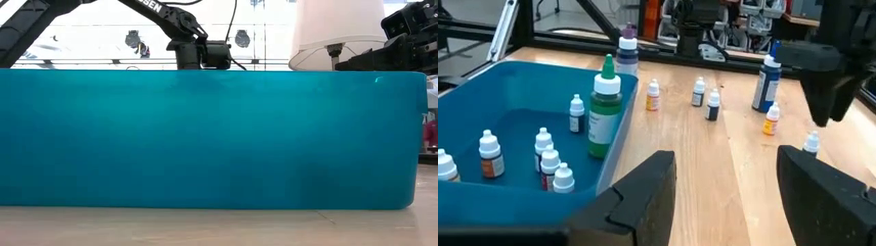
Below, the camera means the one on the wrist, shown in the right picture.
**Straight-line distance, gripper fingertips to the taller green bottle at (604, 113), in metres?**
0.265

